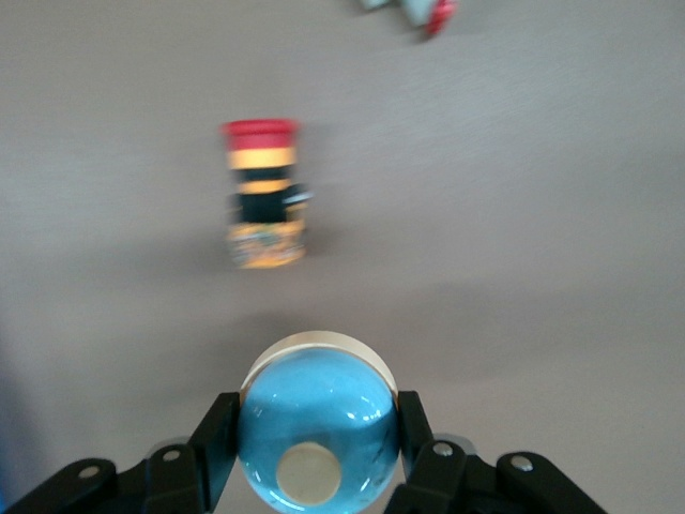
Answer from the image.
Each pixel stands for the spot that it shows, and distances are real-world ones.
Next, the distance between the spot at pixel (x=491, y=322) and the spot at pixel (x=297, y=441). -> Around 6.4 inches.
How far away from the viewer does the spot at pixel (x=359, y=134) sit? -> Around 9.3 inches.
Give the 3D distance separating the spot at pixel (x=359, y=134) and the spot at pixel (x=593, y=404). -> Around 8.8 inches.
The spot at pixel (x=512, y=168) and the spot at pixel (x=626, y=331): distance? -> Around 4.9 inches.
